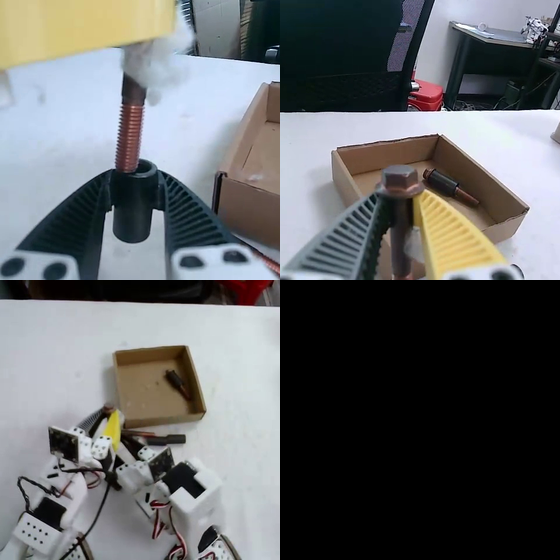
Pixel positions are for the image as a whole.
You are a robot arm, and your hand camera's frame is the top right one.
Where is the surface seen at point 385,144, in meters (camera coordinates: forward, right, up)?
(0.330, -0.043, -0.006)

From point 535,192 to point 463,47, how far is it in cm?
171.0

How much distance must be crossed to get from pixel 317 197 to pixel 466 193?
0.564 feet

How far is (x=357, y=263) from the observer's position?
0.081m

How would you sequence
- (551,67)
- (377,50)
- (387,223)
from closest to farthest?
1. (387,223)
2. (377,50)
3. (551,67)

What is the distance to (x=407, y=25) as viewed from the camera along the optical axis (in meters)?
0.739

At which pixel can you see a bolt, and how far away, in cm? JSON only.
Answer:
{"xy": [399, 178], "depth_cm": 11.3}

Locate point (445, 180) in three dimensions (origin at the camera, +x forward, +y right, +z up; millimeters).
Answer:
(328, 31, -50)

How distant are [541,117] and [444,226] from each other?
0.548m

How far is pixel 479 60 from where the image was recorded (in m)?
1.979

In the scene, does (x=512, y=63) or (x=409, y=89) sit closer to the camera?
(x=409, y=89)

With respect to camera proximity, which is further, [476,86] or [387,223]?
[476,86]

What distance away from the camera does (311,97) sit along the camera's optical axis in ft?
2.399

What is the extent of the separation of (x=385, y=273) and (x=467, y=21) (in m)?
1.996

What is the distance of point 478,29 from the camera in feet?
5.997

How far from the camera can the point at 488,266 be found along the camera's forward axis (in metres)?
0.082

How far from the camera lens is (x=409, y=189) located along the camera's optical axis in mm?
114

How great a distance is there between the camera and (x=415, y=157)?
367 millimetres
